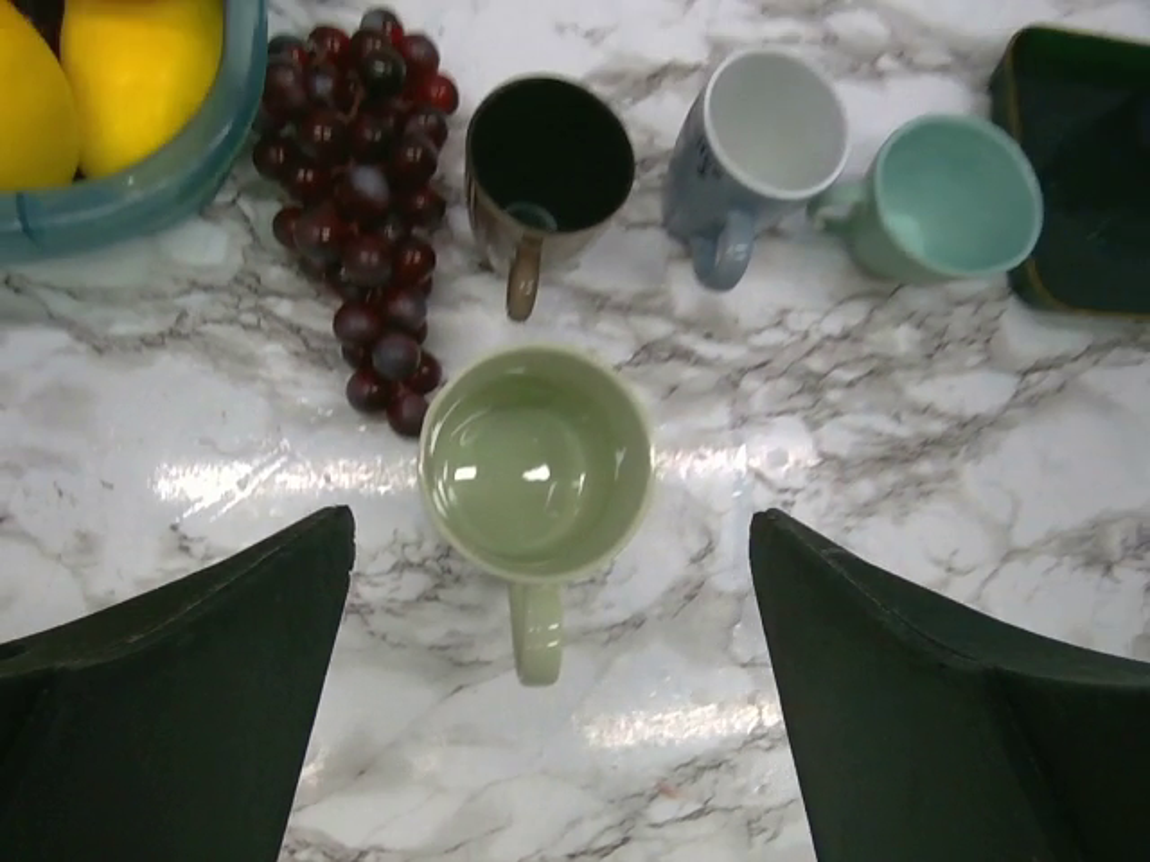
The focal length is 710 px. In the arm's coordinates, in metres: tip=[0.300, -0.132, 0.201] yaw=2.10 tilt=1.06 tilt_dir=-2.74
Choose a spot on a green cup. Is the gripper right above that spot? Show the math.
Green cup: at (944, 207)
Going straight down, the gripper lands at: (478, 545)
Offset right in the image ≈ 0.251 m
Offset up in the image ≈ 0.187 m
Image right, in the arm's axes = (cos(yaw), sin(yaw)) = (cos(2.10), sin(2.10)) = (-0.505, 0.863)
Image up, in the arm's axes = (-sin(yaw), cos(yaw)) = (-0.863, -0.505)
Move = offset right × image right + offset up × image up = 0.251 × (-0.505, 0.863) + 0.187 × (-0.863, -0.505) = (-0.288, 0.122) m
New position = tip + move = (0.300, -0.132) + (-0.288, 0.122) = (0.012, -0.010) m
Distance to move = √((-0.288)² + 0.122²) = 0.313 m
Lined up (within 0.02 m)? 0.313 ≥ 0.02, so no
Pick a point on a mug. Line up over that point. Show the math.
Mug: at (760, 144)
Going straight down, the gripper lands at: (478, 545)
Offset right in the image ≈ 0.128 m
Offset up in the image ≈ 0.194 m
Image right, in the arm's axes = (cos(yaw), sin(yaw)) = (cos(2.10), sin(2.10)) = (-0.505, 0.863)
Image up, in the arm's axes = (-sin(yaw), cos(yaw)) = (-0.863, -0.505)
Move = offset right × image right + offset up × image up = 0.128 × (-0.505, 0.863) + 0.194 × (-0.863, -0.505) = (-0.232, 0.012) m
New position = tip + move = (0.300, -0.132) + (-0.232, 0.012) = (0.068, -0.120) m
Distance to move = √((-0.232)² + 0.012²) = 0.232 m
Lined up already (within 0.02 m)? 0.232 ≥ 0.02, so no
